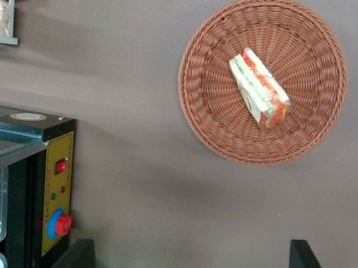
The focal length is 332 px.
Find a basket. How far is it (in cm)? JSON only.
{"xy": [209, 113], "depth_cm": 63.2}
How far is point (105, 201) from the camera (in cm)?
70.0
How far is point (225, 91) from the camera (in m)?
0.62
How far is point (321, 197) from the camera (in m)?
0.67
